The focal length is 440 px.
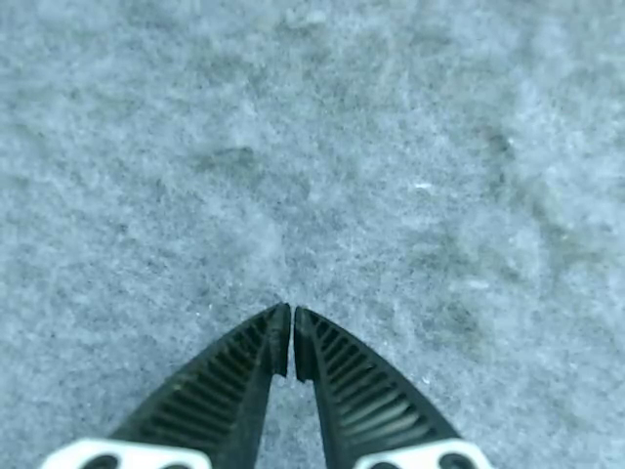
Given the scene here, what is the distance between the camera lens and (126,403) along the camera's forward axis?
0.430ft

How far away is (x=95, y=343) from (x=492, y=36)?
157 millimetres

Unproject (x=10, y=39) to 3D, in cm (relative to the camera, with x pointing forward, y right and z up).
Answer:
(14.9, -10.8, 6.7)

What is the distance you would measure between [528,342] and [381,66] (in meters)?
0.096

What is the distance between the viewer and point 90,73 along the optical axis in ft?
0.479

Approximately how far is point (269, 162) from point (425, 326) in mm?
70

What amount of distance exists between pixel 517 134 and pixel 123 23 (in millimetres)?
134

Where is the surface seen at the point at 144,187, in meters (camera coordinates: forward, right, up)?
(0.140, -0.057, 0.015)

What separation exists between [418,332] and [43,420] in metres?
0.115

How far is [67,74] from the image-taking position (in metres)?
0.146

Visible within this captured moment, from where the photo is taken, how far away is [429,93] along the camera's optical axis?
140 mm

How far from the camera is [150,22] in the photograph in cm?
14.8

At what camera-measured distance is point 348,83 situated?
0.142 metres

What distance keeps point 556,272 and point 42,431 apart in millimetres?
160

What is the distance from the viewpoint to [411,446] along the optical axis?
7.8cm

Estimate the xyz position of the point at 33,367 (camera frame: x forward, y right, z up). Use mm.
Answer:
(133, -88, -40)

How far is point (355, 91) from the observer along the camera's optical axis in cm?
14.2

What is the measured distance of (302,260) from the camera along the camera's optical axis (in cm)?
13.5
